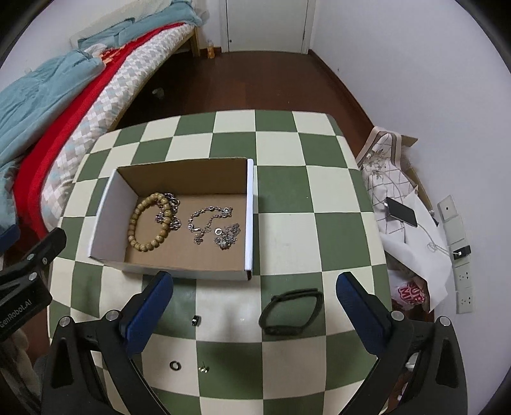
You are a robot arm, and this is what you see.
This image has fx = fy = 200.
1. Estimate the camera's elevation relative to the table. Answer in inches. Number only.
9.2
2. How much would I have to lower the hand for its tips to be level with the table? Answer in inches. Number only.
4.0
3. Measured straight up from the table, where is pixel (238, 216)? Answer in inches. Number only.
0.0
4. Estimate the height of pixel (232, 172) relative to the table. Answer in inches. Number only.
1.9
